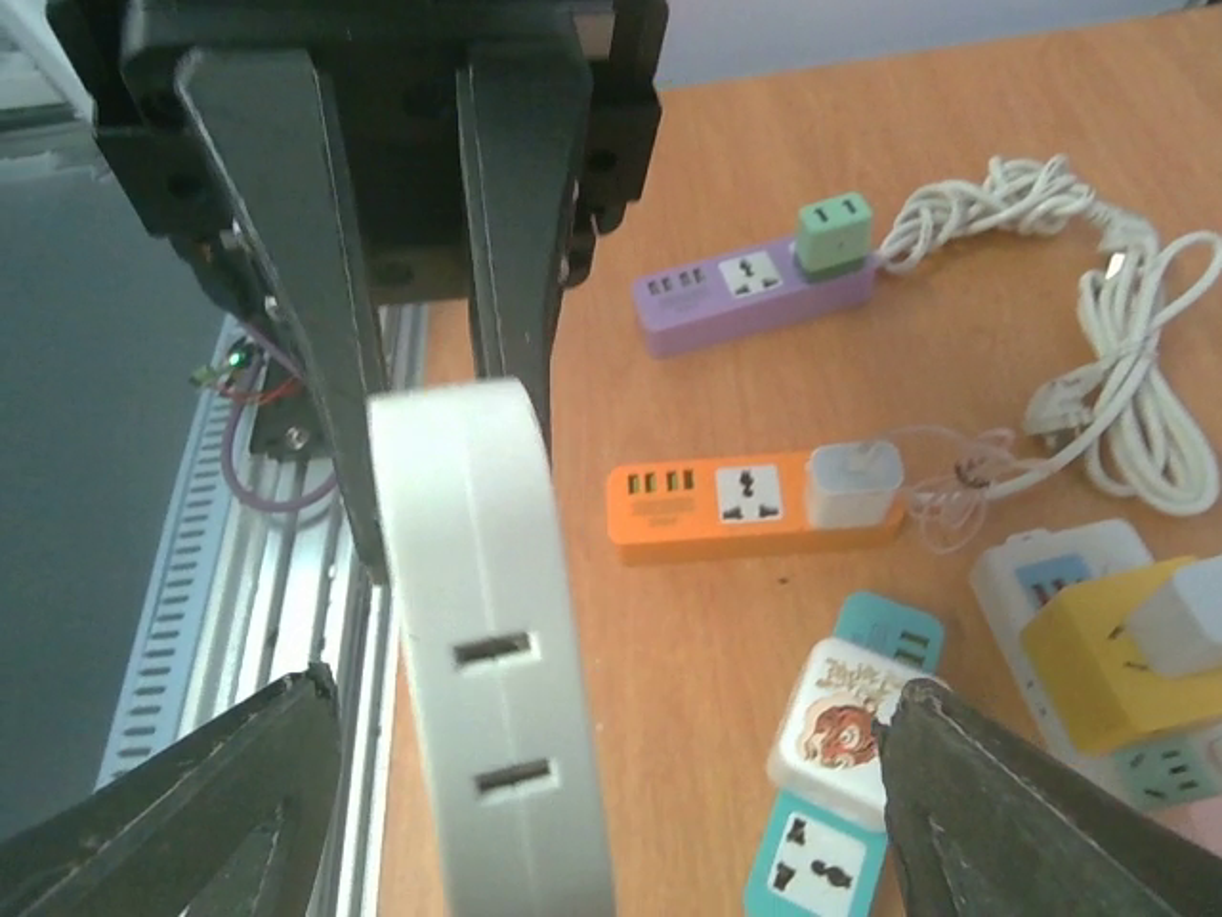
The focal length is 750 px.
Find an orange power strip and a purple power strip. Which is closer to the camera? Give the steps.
Orange power strip: pixel (736, 501), depth ≈ 41.1 cm
Purple power strip: pixel (755, 291), depth ≈ 48.8 cm
Compare the depths: 41.1 < 48.8
Closer: orange power strip
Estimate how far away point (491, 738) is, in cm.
7.1
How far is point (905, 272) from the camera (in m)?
0.517
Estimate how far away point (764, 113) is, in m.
0.629
